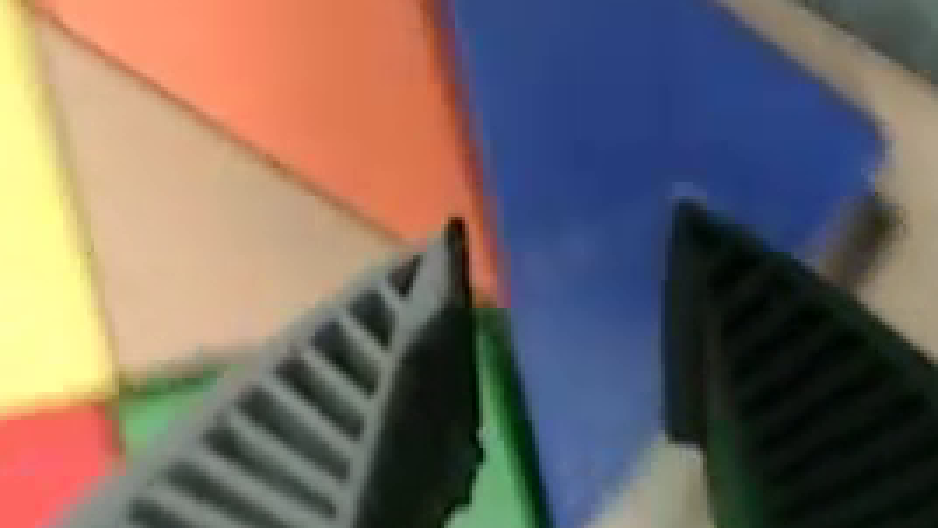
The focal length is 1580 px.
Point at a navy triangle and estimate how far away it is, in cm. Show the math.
Position in the image: (624, 96)
Endpoints: (485, 174), (846, 101)
Size in pixels = sqrt((846 - 485)^2 + (174 - 101)^2) = 368 px
Real size: about 3.2 cm
Depth = focal length * real size / size in pixels = 1580 * 3.2 / 368 = 13.7 cm
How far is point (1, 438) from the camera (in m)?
0.145
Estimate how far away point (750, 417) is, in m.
0.104
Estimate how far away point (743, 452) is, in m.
0.101
